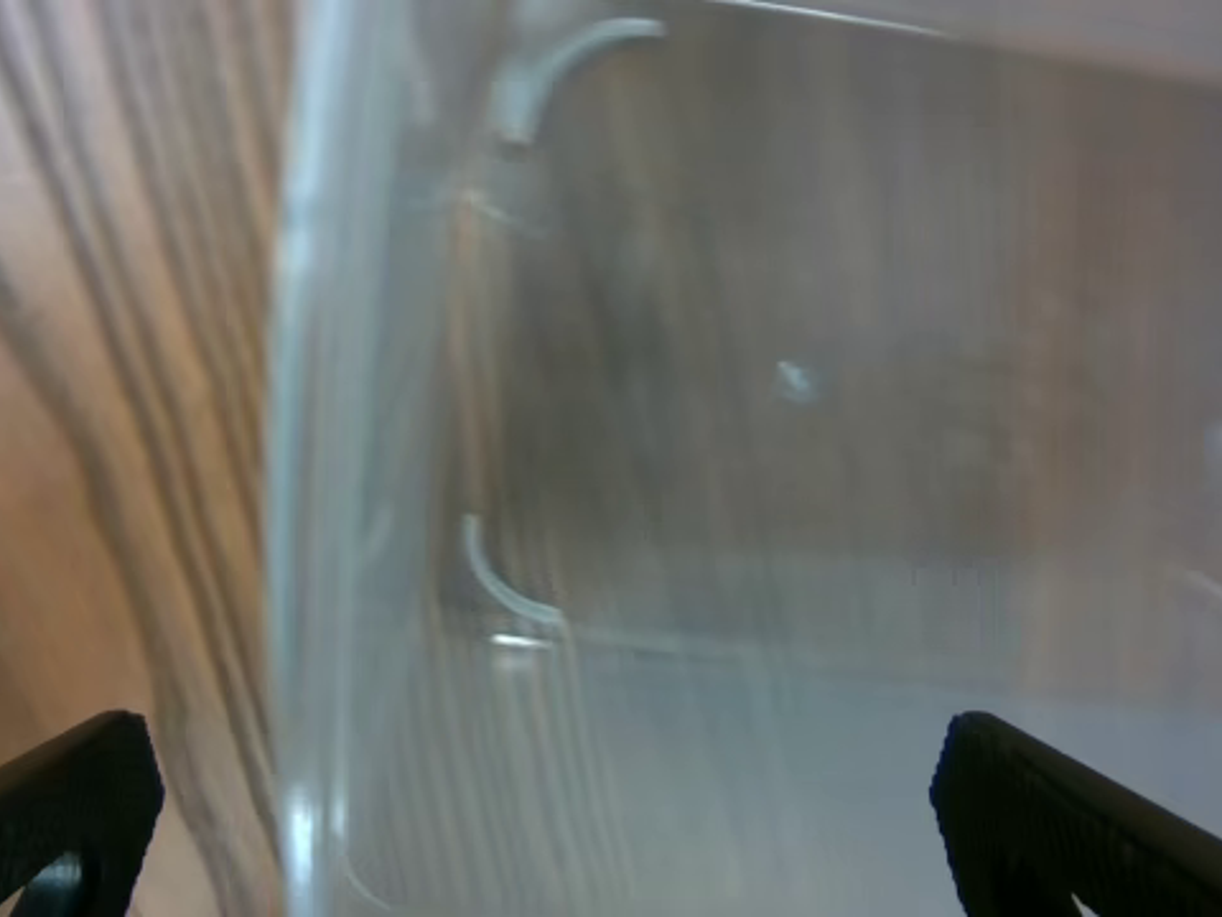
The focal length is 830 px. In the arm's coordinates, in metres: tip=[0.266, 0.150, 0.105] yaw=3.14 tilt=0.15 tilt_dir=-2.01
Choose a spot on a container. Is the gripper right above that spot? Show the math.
Container: pixel (821, 340)
Going straight down, the gripper lands at: (519, 445)
Offset right in the picture ≈ 0.076 m
Offset up in the picture ≈ 0.026 m
Picture right, in the arm's axes = (cos(yaw), sin(yaw)) = (cos(3.14), sin(3.14)) = (-1.000, 0.002)
Picture up, in the arm's axes = (-sin(yaw), cos(yaw)) = (-0.002, -1.000)
Move = offset right × picture right + offset up × picture up = 0.076 × (-1.000, 0.002) + 0.026 × (-0.002, -1.000) = (-0.076, -0.026) m
New position = tip + move = (0.266, 0.150) + (-0.076, -0.026) = (0.190, 0.124) m
Length of the move = √((-0.076)² + (-0.026)²) = 0.080 m
Lined up (within 0.02 m)? 0.080 ≥ 0.02, so no
